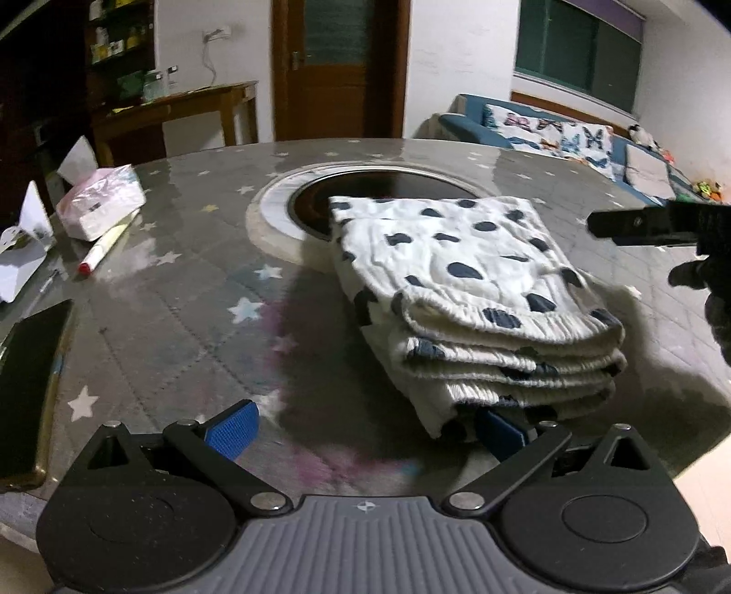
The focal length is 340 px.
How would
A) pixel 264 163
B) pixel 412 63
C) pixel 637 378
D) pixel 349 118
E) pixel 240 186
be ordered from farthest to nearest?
pixel 349 118 > pixel 412 63 > pixel 264 163 > pixel 240 186 > pixel 637 378

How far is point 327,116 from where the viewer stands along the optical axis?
2115 millimetres

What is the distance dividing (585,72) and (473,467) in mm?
3933

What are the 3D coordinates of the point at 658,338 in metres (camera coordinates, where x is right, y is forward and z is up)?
(0.250, 0.211, -0.014)

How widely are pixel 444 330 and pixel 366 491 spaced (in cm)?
7.7

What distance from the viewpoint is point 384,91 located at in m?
2.029

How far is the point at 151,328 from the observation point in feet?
0.657

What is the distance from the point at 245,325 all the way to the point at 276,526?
170mm

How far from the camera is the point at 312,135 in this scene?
86.43 inches

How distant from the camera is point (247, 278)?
244 millimetres

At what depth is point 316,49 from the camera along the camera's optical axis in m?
1.779

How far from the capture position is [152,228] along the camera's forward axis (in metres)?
0.313

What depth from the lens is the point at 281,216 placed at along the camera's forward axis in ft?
1.095

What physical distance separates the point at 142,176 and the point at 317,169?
34.0 centimetres

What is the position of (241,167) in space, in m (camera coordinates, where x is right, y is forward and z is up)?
(-0.194, 0.460, 0.237)

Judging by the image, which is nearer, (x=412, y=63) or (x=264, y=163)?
(x=264, y=163)

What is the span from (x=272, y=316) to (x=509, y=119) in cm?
230.8

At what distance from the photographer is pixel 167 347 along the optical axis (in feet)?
0.619

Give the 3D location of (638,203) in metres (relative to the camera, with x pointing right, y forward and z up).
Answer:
(0.573, 0.514, 0.249)

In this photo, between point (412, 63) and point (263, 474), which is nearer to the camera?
point (263, 474)

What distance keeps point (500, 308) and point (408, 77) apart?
2310 mm

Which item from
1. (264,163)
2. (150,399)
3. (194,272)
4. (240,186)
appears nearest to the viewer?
(150,399)

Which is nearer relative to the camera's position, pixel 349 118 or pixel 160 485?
pixel 160 485
